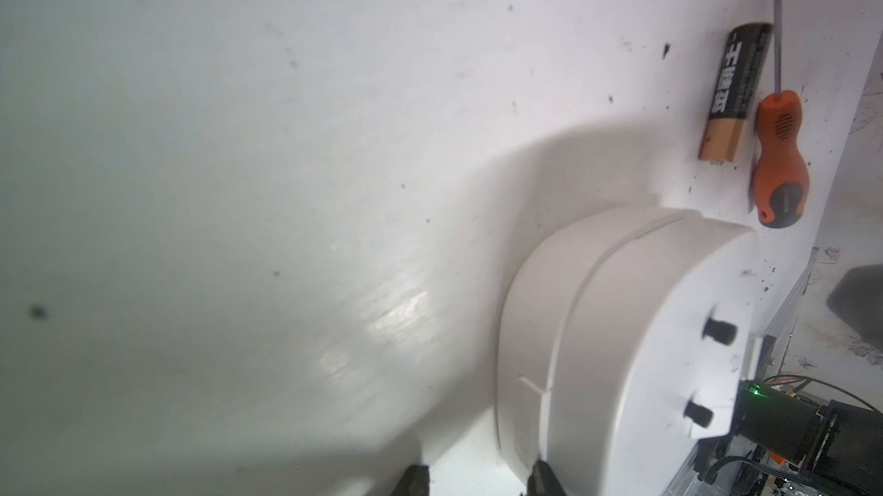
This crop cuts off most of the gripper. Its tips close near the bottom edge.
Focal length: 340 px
Question: In this picture, the black-and-copper battery is left of the gripper or right?
Answer: right

Question: Give the distance from the end effector fingertips to the screwdriver. Report lengths in inches.
Answer: about 9.2 inches

Question: fingertips to the black-and-copper battery, forward component along the gripper's axis only, in inches?
Answer: about 3.8 inches

Question: Per the end effector's camera, does it need to go up or down to point at the black-and-copper battery?
Answer: up

